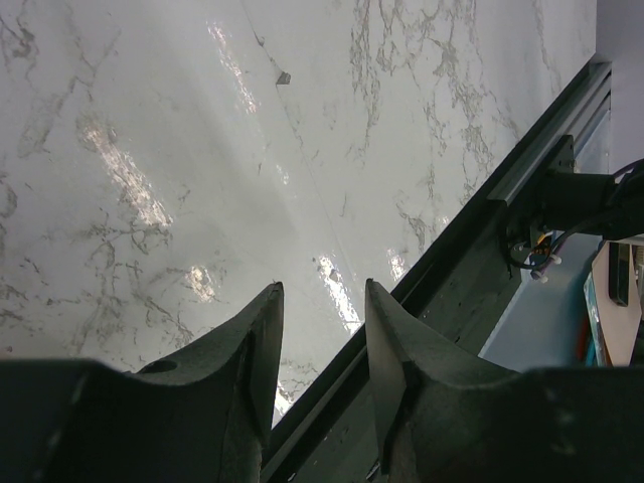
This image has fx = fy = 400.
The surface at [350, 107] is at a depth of 21.5 centimetres.
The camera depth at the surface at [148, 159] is 14.6 centimetres.
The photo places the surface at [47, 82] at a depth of 12.2 centimetres.
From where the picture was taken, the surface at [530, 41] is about 36.6 centimetres away.
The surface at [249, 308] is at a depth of 11.3 centimetres.
